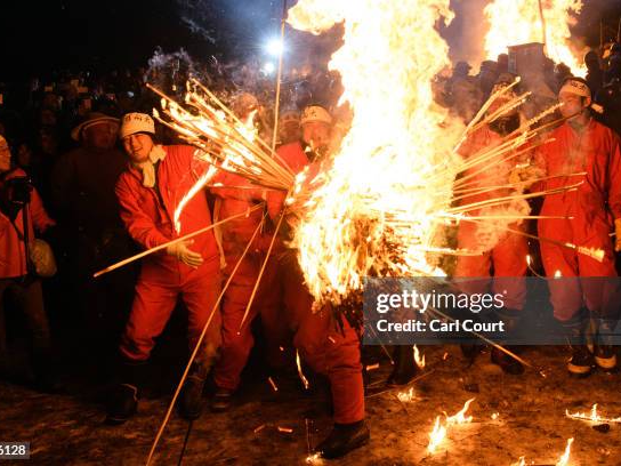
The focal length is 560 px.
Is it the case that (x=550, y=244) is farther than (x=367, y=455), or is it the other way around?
(x=550, y=244)

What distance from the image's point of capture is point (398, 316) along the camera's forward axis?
585 centimetres

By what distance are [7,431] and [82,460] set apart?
965 millimetres

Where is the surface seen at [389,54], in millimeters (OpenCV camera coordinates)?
(616, -1388, 4360)

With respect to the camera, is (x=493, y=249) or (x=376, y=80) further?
(x=493, y=249)

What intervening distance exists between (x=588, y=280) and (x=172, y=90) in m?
9.96

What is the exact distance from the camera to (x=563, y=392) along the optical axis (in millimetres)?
5039

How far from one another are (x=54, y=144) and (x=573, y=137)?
614 centimetres

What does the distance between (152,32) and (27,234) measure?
20.2 m

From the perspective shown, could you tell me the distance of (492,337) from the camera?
20.2 ft

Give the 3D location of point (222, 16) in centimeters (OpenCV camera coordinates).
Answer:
(-468, -1143, 2950)

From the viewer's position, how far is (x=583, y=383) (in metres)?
5.20

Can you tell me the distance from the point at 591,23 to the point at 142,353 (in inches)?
446

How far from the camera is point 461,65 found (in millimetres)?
10688

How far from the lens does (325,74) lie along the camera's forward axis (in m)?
10.2

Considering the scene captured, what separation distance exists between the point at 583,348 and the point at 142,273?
418cm

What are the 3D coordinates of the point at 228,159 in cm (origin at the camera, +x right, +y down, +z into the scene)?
(-56, -50, 382)

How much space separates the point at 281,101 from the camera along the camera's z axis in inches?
416

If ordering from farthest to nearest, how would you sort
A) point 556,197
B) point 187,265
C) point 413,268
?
point 556,197 > point 187,265 > point 413,268

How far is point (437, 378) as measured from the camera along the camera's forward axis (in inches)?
212

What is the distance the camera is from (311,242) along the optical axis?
12.1 ft

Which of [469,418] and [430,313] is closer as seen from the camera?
[469,418]

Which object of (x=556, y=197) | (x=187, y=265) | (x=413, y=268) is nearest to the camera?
(x=413, y=268)
